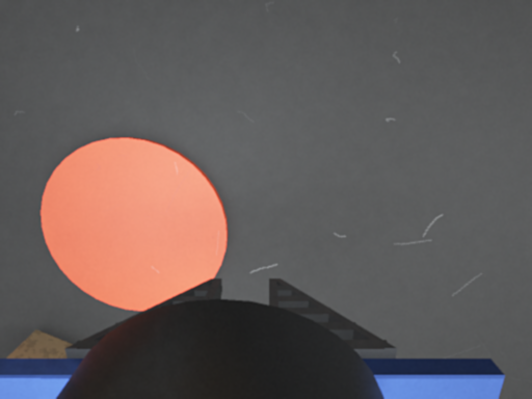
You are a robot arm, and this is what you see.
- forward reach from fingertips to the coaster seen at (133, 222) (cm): 4
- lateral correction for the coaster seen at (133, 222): left
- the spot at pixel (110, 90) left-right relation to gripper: left
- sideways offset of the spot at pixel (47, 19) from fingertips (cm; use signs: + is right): -9
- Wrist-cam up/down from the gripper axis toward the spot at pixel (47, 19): up
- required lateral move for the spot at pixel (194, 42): left
